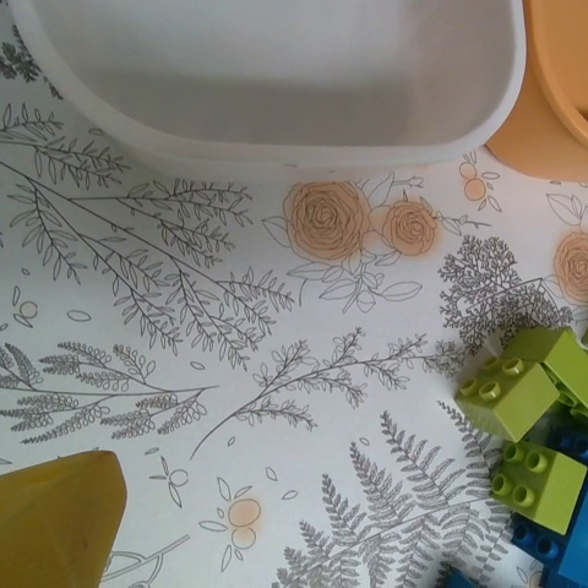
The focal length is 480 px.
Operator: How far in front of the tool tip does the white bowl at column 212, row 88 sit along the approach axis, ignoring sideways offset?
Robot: approx. 14.6 cm
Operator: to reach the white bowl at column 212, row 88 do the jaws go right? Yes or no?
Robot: no
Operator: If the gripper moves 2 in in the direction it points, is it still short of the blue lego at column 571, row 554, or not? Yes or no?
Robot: yes
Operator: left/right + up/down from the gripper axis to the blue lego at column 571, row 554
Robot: 9.5 cm to the right, 12.2 cm down
